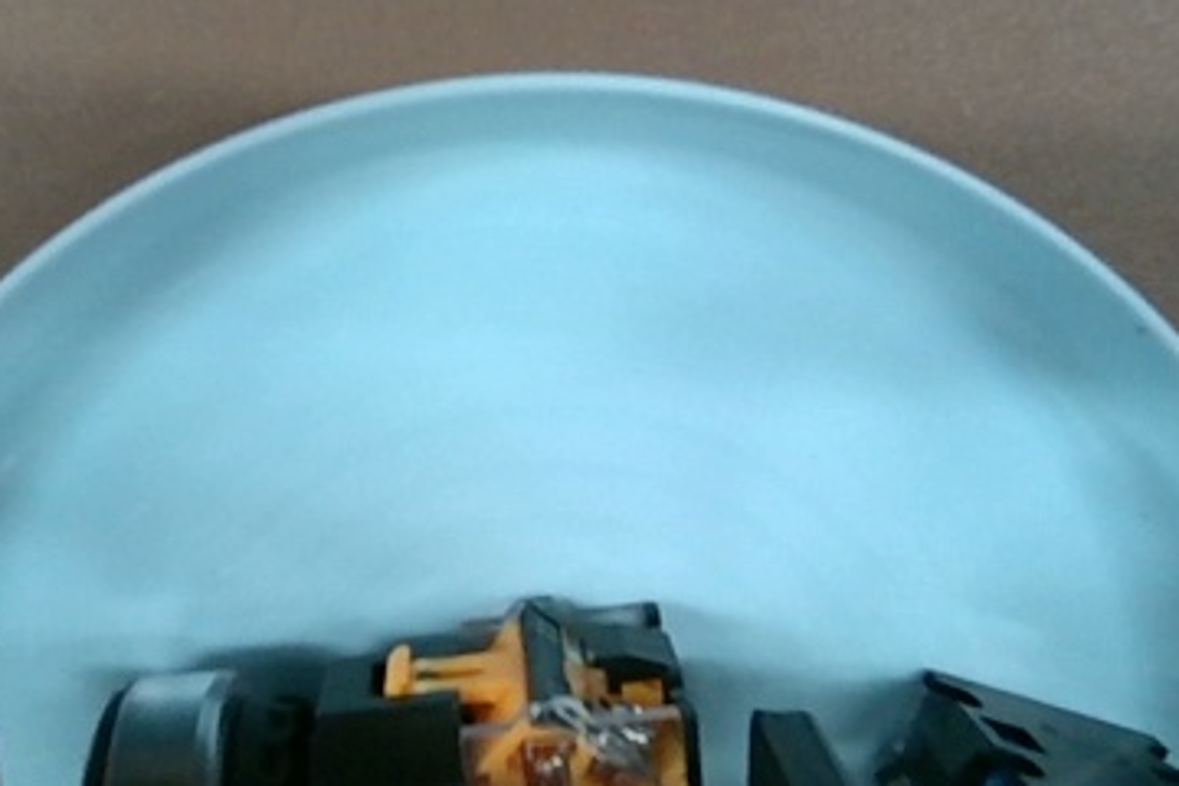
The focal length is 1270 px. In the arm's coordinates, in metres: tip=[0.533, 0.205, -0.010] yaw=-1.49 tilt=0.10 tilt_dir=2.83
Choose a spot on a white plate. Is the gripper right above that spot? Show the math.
White plate: at (427, 355)
Going straight down, the gripper lands at: (382, 743)
Error right in the image ≈ 0.007 m
Error up in the image ≈ 0.053 m
Image right, in the arm's axes = (cos(yaw), sin(yaw)) = (cos(-1.49), sin(-1.49)) = (0.081, -0.997)
Image up, in the arm's axes = (-sin(yaw), cos(yaw)) = (0.997, 0.081)
Move = error right × image right + error up × image up = 0.007 × (0.081, -0.997) + 0.053 × (0.997, 0.081) = (0.053, -0.003) m
Target = tip + move = (0.533, 0.205) + (0.053, -0.003) = (0.586, 0.202) m
Distance to move = √(0.053² + (-0.003)²) = 0.053 m
Lined up (within 0.02 m)? 0.053 ≥ 0.02, so no
